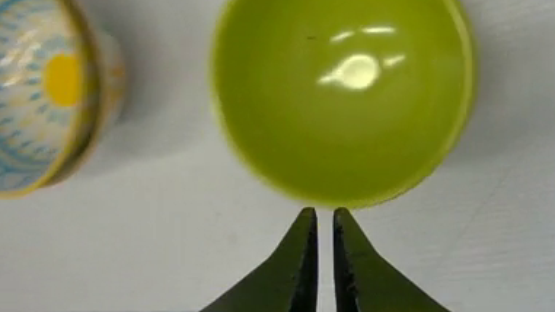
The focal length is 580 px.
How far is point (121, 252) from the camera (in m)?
0.369
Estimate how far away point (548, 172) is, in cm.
27.8
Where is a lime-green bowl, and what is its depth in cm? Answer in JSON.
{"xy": [344, 57], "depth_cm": 28.3}
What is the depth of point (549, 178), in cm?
27.9
